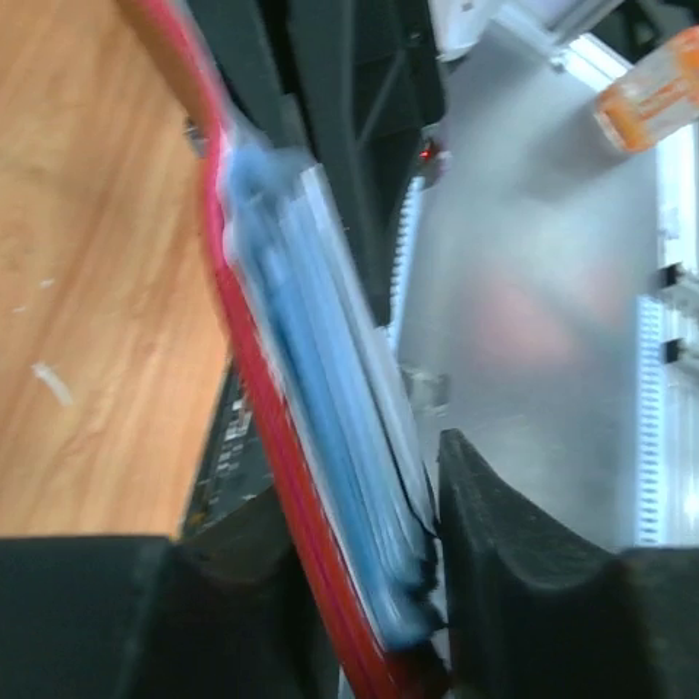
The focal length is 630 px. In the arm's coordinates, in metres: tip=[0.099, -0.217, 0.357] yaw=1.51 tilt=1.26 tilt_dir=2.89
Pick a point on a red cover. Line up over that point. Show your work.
Red cover: at (392, 666)
Where the gripper would land: (144, 520)
Gap right in the image ≈ -0.031 m (as if seen from straight overhead; perspective puts the point's pixel right of the landing spot)
Gap up in the image ≈ -0.042 m
Image right, in the arm's axes = (cos(yaw), sin(yaw)) = (cos(1.51), sin(1.51)) = (0.061, 0.998)
Image up, in the arm's axes = (-sin(yaw), cos(yaw)) = (-0.998, 0.061)
Move = gap right * image right + gap up * image up = -0.031 * (0.061, 0.998) + (-0.042) * (-0.998, 0.061) = (0.040, -0.034) m
Target = tip + move = (0.099, -0.217) + (0.040, -0.034) = (0.139, -0.251) m
Length of the move = sqrt(0.040^2 + (-0.034)^2) = 0.052 m
Lined up before moving (within 0.02 m)? 0.052 >= 0.02, so no
